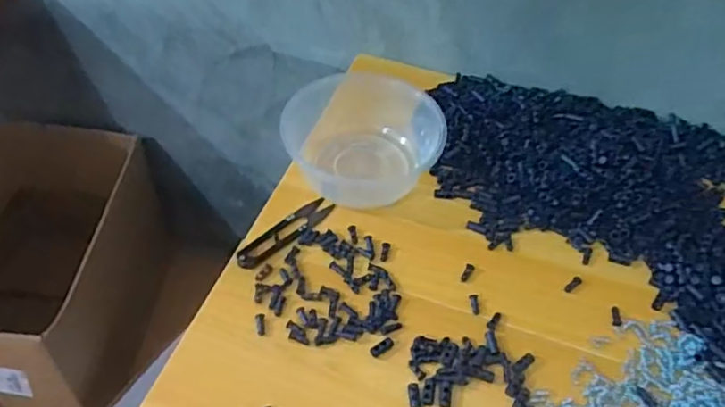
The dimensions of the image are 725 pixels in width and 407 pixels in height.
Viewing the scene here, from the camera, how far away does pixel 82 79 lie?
947 mm

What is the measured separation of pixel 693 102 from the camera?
619 millimetres

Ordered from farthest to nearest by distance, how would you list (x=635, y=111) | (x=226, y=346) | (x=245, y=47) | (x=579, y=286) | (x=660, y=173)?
1. (x=245, y=47)
2. (x=635, y=111)
3. (x=660, y=173)
4. (x=579, y=286)
5. (x=226, y=346)

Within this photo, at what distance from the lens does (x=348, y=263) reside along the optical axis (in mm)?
518

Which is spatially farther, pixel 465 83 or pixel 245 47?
pixel 245 47

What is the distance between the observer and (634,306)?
501 millimetres

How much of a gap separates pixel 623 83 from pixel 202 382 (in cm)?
49.4

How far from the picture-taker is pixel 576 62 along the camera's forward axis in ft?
2.10

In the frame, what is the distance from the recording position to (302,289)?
0.50 m

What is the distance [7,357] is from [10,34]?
458mm

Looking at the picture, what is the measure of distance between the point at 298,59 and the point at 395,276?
35.4 cm

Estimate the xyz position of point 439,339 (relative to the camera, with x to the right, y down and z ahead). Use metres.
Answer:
(0.059, 0.104, 0.473)

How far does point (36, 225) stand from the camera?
3.189 feet

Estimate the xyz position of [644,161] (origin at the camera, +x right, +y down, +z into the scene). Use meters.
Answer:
(0.258, -0.039, 0.569)

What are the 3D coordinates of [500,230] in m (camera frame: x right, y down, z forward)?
(0.122, 0.024, 0.547)

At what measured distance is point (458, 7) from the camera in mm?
643

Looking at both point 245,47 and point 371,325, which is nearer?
point 371,325

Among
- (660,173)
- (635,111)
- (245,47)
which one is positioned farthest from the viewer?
(245,47)

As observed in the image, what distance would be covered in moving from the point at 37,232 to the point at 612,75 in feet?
2.81

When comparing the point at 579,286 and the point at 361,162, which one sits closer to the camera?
the point at 579,286

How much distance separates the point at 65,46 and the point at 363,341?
2.297 feet

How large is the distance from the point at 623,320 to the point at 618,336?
0.055 feet

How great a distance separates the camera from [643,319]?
1.619 feet
